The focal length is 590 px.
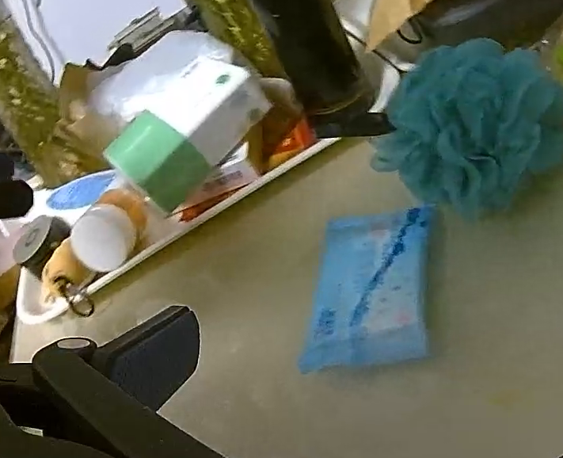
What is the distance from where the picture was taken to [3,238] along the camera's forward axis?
95.5cm

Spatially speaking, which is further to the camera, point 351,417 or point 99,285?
point 99,285

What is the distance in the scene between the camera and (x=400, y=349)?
1.057 feet

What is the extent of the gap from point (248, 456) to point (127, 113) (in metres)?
0.39

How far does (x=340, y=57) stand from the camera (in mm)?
497

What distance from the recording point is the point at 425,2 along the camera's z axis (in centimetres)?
43.9

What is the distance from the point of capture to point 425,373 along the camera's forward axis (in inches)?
12.30

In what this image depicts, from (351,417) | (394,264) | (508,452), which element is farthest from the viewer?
(394,264)

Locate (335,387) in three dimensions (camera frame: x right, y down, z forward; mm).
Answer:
(29, 92, 336)

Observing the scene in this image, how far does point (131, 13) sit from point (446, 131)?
923mm

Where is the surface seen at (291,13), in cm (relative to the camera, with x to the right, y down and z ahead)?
(0.4, -17.6, 46.6)

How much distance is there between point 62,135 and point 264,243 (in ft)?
1.02

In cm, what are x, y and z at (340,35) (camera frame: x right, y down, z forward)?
(4.7, -16.5, 48.9)

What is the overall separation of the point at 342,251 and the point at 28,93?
417 millimetres

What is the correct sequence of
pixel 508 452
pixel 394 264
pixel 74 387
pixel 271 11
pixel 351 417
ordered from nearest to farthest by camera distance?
pixel 74 387 → pixel 508 452 → pixel 351 417 → pixel 394 264 → pixel 271 11

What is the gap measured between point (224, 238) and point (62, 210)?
20.5 centimetres

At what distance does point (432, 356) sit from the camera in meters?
0.32

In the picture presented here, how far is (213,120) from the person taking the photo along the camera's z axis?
48.5cm

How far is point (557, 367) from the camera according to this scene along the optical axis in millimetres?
273

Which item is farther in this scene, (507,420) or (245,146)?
(245,146)

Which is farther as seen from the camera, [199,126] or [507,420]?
[199,126]

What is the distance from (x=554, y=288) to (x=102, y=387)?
0.28 m

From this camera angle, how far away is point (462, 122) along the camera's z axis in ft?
1.06
